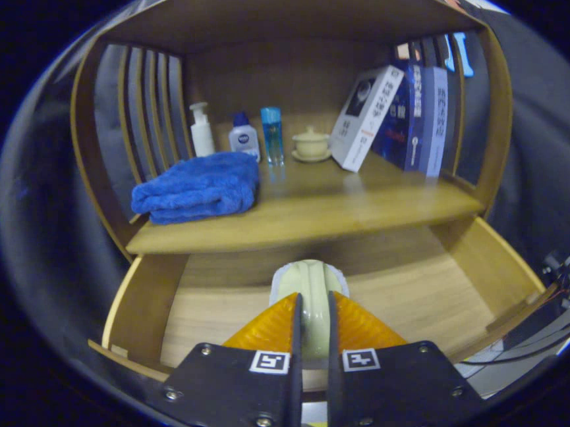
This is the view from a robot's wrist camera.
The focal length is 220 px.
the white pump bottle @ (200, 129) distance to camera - 40.4 centimetres
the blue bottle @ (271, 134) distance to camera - 41.4 centimetres
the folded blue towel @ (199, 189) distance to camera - 25.8 centimetres
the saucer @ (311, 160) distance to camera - 42.9 centimetres
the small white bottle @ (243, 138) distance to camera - 42.9 centimetres
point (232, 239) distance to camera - 24.2 centimetres
